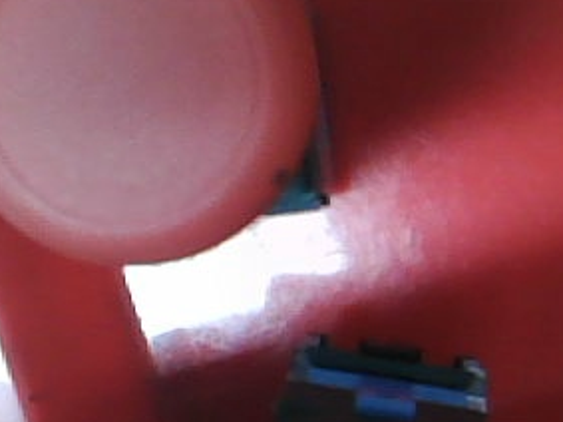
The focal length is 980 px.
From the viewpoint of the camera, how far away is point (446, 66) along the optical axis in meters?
0.173

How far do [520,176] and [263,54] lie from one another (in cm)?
8.3

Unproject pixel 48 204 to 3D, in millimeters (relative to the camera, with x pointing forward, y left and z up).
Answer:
(105, 25, 1)

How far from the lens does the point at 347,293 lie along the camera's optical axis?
0.177 metres

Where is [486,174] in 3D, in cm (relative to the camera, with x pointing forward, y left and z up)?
(17.3, -3.7, 0.7)

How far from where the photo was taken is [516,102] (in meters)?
0.172

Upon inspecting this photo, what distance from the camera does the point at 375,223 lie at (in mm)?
176

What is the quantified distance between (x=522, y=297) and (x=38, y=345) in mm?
83

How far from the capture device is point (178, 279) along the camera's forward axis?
180 millimetres

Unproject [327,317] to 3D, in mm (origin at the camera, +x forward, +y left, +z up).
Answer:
(177, -8, -19)

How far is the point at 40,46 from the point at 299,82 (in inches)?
1.07

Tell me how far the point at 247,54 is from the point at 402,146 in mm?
77

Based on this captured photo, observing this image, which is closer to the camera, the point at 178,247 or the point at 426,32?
the point at 178,247

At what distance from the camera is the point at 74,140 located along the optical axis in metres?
0.105

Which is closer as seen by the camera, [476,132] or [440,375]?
[440,375]

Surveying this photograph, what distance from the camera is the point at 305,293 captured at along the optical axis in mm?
178

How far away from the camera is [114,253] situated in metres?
0.106

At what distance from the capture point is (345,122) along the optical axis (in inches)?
6.92
